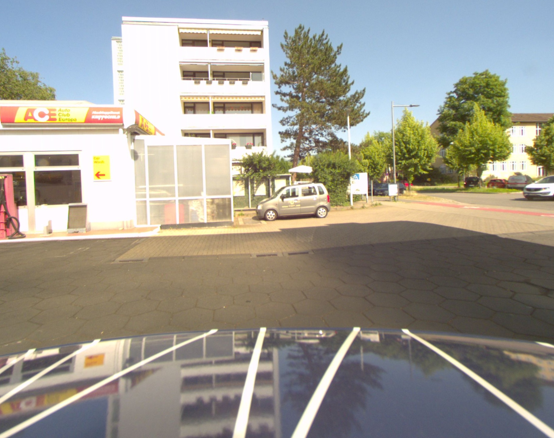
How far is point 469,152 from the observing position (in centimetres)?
2802

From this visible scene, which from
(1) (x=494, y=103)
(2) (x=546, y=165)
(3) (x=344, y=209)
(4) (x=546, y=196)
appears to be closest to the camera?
(3) (x=344, y=209)

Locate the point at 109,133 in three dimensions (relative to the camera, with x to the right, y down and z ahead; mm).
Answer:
(-5861, -2939, 9067)

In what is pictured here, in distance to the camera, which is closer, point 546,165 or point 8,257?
point 8,257

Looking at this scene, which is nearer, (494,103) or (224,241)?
(224,241)

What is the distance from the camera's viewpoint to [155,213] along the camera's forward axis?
33.4 ft

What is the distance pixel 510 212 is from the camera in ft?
46.8

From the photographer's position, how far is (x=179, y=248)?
776 centimetres

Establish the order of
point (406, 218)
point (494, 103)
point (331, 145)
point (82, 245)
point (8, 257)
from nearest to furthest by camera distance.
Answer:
point (8, 257) < point (82, 245) < point (406, 218) < point (331, 145) < point (494, 103)

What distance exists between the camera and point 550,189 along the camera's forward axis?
18.6 meters

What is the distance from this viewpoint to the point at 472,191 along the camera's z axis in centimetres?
2927

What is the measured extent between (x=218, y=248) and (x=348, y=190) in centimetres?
1113

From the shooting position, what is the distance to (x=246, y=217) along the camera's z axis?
14.7m

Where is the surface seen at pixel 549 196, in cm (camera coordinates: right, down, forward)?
(1760, -151, 1885)

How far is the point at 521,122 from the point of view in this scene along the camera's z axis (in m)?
57.9

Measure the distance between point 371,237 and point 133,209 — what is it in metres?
8.31

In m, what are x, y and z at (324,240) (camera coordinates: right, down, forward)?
(1.38, 0.62, 8.49)

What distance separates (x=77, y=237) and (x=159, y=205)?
9.08ft

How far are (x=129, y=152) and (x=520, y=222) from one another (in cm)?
1436

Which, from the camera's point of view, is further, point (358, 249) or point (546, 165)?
point (546, 165)

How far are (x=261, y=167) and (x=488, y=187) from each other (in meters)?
26.7

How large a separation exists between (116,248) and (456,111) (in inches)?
2520

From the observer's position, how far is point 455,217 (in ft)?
39.2
